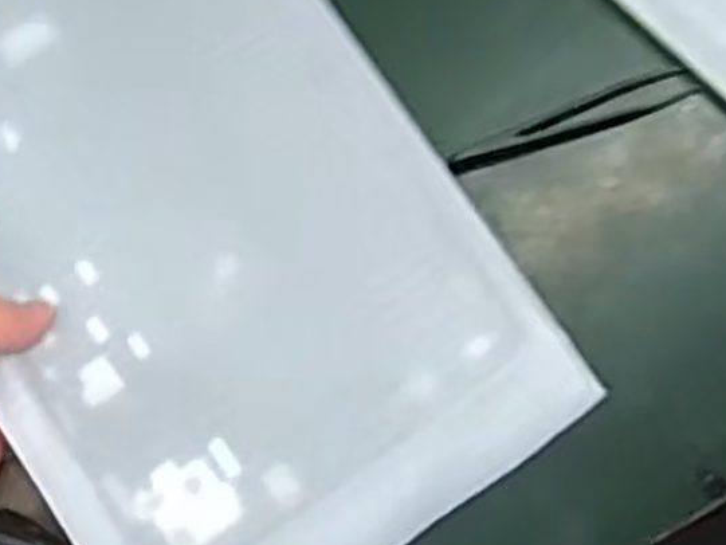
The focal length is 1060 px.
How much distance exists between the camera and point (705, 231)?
45.9 cm

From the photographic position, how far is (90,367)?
14.68 inches

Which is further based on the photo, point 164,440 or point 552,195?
point 552,195

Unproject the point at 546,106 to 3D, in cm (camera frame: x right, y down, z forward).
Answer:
(7.0, -6.5, 45.9)

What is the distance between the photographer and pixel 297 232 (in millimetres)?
409

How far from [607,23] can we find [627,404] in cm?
15.6

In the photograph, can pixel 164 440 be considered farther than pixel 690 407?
No

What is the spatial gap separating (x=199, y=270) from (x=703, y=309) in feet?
0.669

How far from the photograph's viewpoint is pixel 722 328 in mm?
454

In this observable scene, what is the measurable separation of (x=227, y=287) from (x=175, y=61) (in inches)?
3.62

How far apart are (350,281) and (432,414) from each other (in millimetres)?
58

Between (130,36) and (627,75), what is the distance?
0.202 meters

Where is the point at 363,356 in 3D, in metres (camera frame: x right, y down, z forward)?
(-0.002, 0.032, 0.400)

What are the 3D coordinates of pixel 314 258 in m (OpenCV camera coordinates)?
(-0.020, -0.005, 0.408)

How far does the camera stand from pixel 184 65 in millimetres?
416

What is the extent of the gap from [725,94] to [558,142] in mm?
68

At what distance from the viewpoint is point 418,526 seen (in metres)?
0.388

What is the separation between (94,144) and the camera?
15.71 inches

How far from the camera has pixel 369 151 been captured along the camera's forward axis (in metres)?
0.423

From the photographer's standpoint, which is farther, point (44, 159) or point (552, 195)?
point (552, 195)

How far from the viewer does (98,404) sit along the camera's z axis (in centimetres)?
36.9
